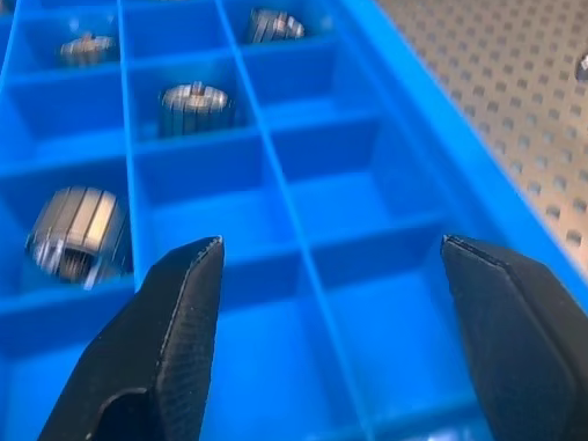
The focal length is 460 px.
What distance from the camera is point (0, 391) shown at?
13.7 cm

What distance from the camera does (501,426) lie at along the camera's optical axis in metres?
0.076

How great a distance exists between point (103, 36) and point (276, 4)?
91 millimetres

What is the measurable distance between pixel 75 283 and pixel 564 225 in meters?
0.211

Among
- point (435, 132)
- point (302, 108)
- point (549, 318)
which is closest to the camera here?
point (549, 318)

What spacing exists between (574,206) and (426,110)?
0.116m

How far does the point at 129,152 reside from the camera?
0.542 ft

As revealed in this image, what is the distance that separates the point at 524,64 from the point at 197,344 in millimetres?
296

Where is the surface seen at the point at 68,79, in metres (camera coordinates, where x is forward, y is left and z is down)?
(0.190, 0.096, -0.061)

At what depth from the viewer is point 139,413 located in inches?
2.36

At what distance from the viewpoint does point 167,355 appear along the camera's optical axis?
64 millimetres

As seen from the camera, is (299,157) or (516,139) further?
(516,139)

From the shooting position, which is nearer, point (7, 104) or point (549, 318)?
point (549, 318)

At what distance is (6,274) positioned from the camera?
157mm

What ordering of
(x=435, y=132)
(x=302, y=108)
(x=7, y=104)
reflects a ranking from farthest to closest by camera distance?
(x=302, y=108)
(x=7, y=104)
(x=435, y=132)

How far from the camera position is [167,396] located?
2.48 inches

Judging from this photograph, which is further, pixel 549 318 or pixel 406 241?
pixel 406 241

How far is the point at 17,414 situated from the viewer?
0.452 feet

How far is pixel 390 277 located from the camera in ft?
0.569

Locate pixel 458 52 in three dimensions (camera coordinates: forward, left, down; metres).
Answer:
(0.295, -0.107, -0.109)

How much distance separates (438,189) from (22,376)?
0.148 meters

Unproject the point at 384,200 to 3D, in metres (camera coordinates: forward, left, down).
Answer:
(0.196, -0.038, -0.008)
